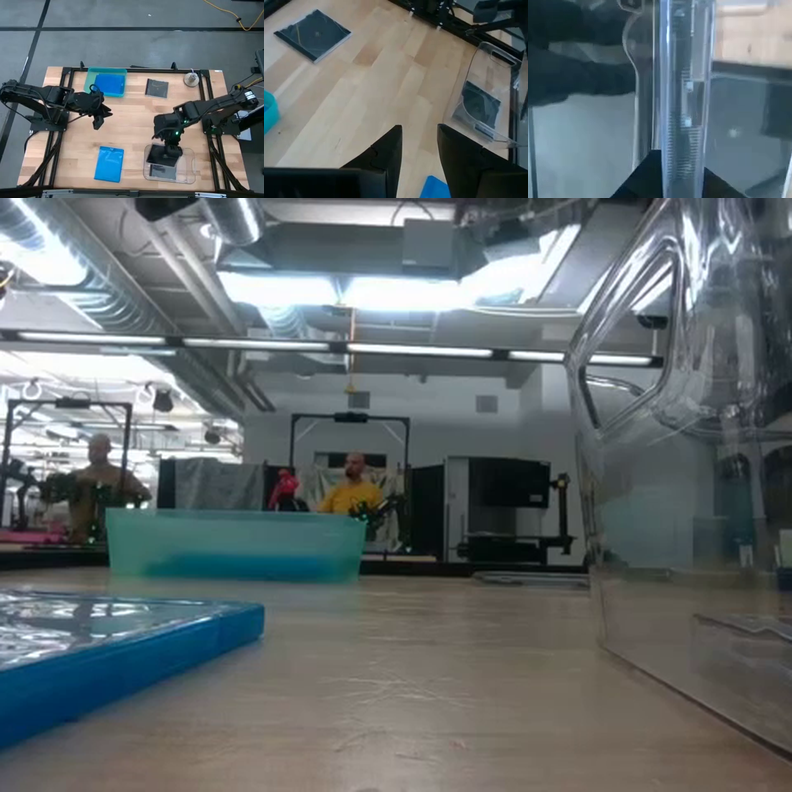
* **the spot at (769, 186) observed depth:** 288 millimeters
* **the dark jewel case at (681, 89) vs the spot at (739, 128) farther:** The spot at (739, 128)
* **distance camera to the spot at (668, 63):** 66 millimeters
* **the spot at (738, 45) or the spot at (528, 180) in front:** The spot at (738, 45)
